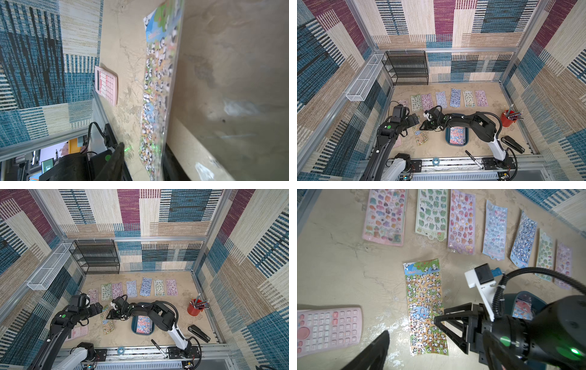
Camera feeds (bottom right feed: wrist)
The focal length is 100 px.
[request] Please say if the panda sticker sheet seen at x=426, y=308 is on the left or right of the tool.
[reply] Left
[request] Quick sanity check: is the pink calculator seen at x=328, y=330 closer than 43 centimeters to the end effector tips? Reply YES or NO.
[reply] YES
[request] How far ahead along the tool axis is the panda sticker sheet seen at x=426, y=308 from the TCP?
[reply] Approximately 14.8 centimeters
